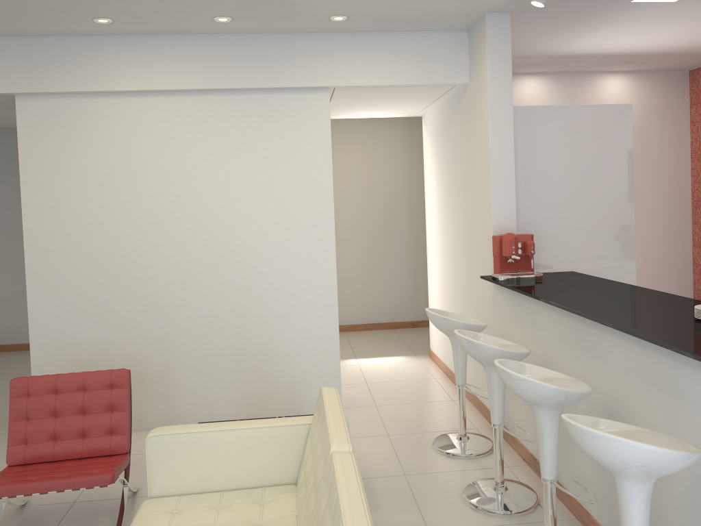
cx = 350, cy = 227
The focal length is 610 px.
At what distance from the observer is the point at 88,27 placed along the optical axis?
4549mm

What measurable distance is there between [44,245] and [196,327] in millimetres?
1373

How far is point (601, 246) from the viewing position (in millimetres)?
4888

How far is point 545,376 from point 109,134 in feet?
12.3

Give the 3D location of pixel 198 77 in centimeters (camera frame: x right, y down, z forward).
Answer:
(-121, -120, 484)

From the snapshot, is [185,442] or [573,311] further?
[573,311]

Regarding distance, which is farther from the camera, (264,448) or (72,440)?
(72,440)

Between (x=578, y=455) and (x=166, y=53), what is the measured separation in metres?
4.06

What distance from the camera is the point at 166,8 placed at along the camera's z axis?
4190mm

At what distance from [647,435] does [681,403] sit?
0.28 m

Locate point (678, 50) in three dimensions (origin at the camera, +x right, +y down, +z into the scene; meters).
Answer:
(3.25, -1.75, 6.02)

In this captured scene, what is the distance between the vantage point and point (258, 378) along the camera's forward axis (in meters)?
5.05

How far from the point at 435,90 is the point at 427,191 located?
5.49ft

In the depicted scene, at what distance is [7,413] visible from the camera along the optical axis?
5.57 metres

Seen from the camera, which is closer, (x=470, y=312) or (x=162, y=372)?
(x=162, y=372)

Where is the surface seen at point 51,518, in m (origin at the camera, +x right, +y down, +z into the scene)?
(-1.78, 1.73, 3.60)

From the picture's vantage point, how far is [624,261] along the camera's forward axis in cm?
491

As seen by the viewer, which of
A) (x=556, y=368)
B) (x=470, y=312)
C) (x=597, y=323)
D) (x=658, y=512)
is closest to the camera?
(x=658, y=512)

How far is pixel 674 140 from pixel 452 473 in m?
5.06

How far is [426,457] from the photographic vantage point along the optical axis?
4.25 metres

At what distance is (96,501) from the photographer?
12.5 ft

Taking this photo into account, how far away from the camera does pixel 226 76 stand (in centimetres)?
486

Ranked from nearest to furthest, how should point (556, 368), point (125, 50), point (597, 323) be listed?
1. point (597, 323)
2. point (556, 368)
3. point (125, 50)
